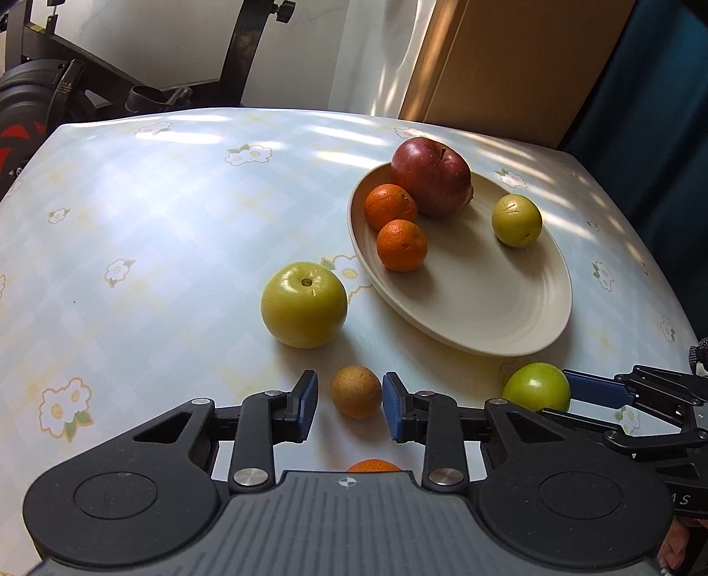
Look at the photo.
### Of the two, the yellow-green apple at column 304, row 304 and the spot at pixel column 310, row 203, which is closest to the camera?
The yellow-green apple at column 304, row 304.

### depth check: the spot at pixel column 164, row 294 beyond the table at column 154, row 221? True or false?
False.

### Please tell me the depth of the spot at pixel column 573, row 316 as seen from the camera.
About 25.6 centimeters.

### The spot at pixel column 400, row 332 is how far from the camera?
About 21.1 centimeters.

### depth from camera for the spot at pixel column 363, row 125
About 36.4 centimeters.

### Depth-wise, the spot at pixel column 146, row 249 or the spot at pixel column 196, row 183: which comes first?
The spot at pixel column 146, row 249.

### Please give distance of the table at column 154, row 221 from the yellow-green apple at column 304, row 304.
About 15.5 centimeters.

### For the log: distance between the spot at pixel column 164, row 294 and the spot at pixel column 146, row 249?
About 4.5 centimeters.

